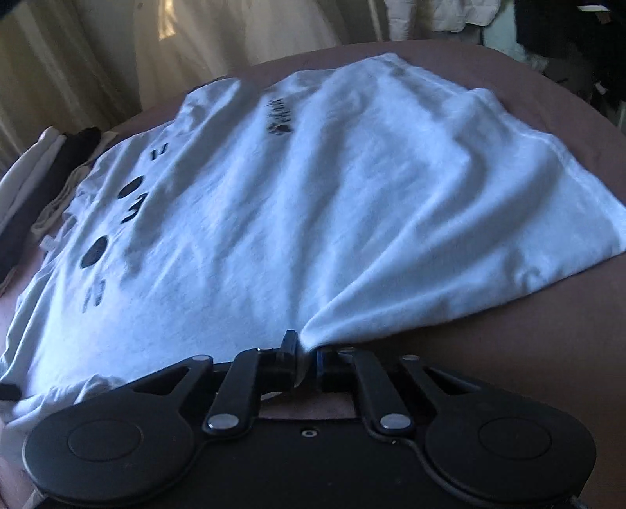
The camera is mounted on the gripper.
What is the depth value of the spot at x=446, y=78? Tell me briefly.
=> Maybe 0.330 metres.
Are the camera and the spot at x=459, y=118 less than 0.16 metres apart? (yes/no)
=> no
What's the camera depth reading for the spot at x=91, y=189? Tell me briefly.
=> About 0.397 metres from the camera.
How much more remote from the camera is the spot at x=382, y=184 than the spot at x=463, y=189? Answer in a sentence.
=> The spot at x=382, y=184 sits 0.033 metres further back.
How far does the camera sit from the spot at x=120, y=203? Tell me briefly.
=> Roughly 0.332 metres.
